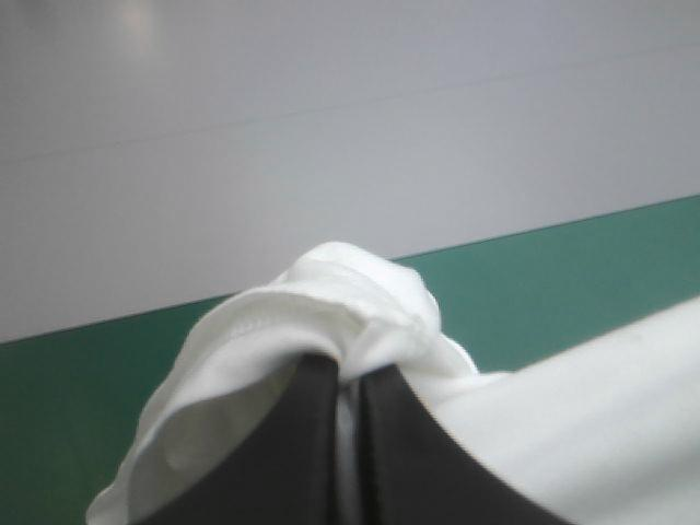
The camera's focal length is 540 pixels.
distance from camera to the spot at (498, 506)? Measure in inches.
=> 2.4 in.
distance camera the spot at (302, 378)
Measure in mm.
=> 96 mm.
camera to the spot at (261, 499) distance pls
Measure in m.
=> 0.063 m.
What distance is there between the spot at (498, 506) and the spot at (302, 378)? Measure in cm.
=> 4.3 cm.
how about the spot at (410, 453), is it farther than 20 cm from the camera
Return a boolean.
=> False
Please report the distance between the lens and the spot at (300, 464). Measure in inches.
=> 2.8 in.
